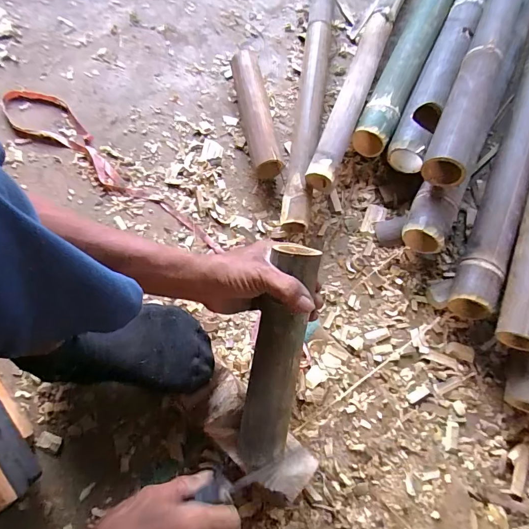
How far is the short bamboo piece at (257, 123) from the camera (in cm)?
68.1
